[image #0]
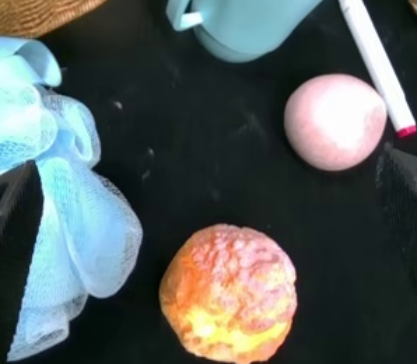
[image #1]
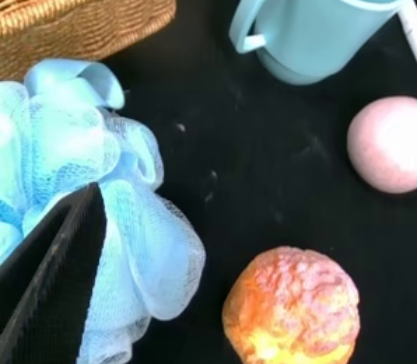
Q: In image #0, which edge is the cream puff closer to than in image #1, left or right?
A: left
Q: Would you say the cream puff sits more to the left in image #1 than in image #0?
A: no
